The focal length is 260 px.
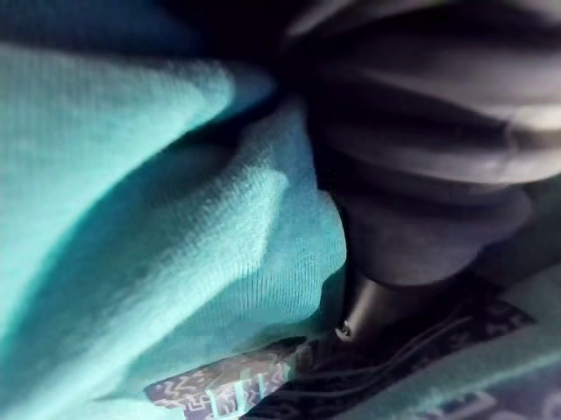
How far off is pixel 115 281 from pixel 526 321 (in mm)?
95

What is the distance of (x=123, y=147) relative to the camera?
4.6cm

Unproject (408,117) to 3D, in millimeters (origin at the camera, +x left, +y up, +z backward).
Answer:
(-27, 22, -58)

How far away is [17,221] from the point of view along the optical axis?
0.04 metres

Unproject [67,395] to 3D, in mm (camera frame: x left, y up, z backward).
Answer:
(42, -34, -50)

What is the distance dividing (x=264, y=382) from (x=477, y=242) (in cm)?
7.4

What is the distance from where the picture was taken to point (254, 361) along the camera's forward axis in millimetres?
83

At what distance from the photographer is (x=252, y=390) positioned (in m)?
0.08

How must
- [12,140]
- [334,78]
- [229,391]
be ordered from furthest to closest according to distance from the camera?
[229,391] > [334,78] > [12,140]

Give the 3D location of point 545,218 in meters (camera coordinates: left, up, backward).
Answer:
(-0.074, 0.000, -0.076)

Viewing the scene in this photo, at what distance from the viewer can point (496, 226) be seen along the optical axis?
0.07m

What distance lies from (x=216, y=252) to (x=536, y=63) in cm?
6.8

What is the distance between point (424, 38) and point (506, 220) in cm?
4.7

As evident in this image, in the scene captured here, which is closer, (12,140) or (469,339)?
(12,140)

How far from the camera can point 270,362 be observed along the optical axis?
8.3cm

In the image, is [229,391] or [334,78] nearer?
[334,78]

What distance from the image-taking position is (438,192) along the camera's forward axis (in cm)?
6.4

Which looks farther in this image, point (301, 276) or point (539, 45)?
point (301, 276)

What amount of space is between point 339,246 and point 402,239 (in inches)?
0.64

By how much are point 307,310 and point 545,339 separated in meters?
0.06

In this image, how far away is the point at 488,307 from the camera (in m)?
0.07

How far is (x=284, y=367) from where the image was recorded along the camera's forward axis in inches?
3.28

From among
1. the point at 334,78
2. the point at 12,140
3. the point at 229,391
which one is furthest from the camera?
the point at 229,391
